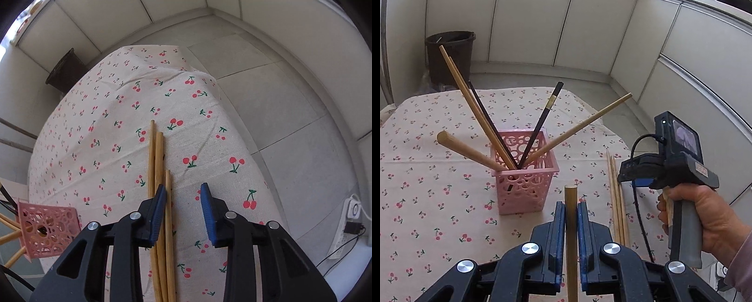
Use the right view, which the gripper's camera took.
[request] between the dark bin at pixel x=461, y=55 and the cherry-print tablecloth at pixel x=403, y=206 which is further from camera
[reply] dark bin
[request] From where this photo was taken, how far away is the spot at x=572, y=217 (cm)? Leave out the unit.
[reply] 11.4
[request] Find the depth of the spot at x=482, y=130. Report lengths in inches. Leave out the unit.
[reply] 15.3
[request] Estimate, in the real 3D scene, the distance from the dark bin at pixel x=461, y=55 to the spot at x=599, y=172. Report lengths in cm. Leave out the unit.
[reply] 81.9
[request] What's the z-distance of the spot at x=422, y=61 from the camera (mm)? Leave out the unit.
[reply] 854
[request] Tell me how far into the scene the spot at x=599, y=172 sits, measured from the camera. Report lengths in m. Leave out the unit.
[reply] 0.393
